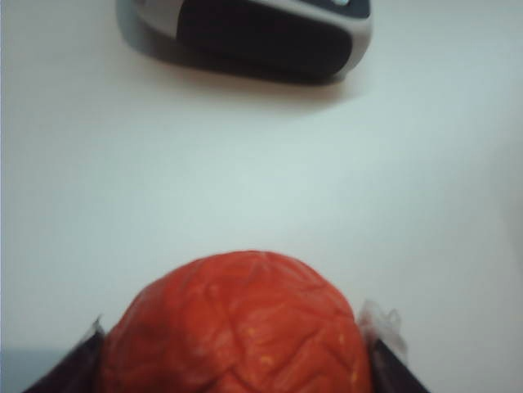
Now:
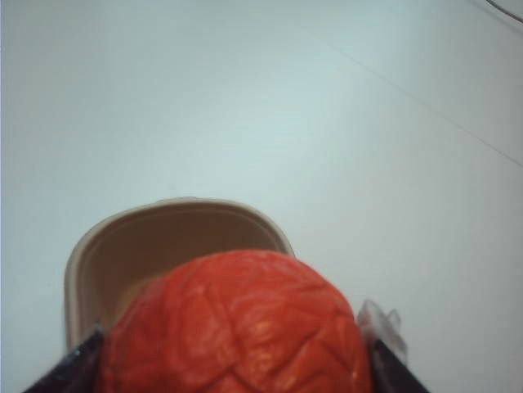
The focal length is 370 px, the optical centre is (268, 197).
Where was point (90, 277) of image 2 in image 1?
out of view
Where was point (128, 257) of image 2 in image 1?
out of view
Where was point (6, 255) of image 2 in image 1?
[483, 103]
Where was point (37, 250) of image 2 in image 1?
[501, 107]
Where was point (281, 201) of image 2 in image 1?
out of view
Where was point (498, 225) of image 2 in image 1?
out of view
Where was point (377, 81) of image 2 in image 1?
out of view
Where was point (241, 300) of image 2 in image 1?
moved
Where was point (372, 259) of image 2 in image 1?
out of view
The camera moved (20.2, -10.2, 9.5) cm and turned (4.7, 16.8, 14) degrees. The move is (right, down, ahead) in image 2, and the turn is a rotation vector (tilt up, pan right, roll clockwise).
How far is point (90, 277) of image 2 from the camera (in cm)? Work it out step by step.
Same point in image 1: out of view, so can't triangulate
Depth ≈ 17.8 cm
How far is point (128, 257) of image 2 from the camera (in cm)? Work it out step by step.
Same point in image 1: out of view, so can't triangulate
Depth ≈ 20.5 cm
